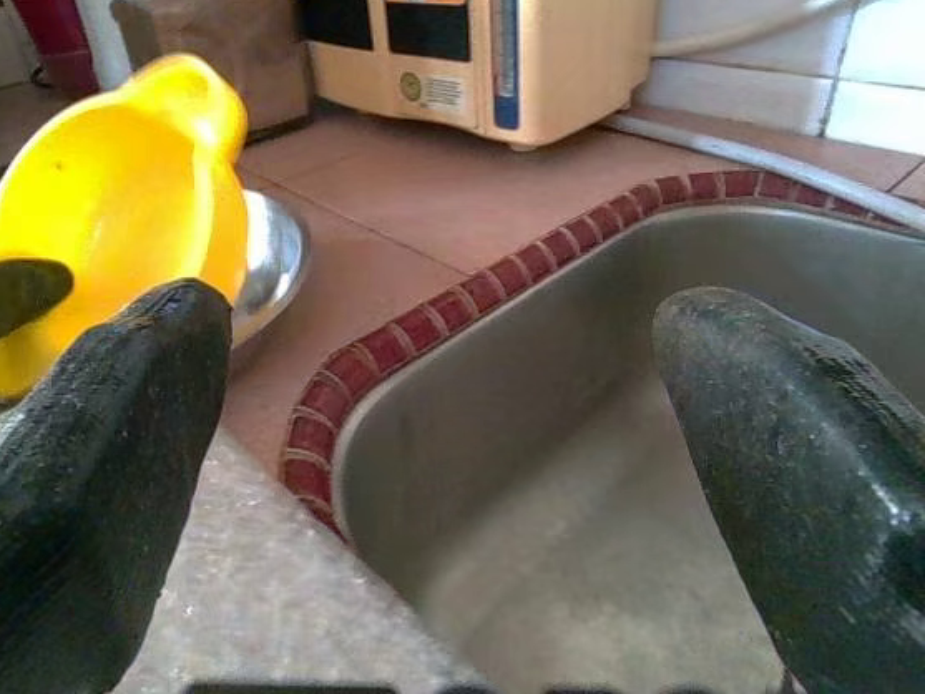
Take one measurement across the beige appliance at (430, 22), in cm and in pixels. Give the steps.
Physical size ~ 24.1 cm
Edges: (304, 22), (653, 22)
Size in the image = 653 - 304 = 349 px
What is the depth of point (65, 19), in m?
0.616
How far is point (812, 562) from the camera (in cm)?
6.6
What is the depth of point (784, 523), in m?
0.070
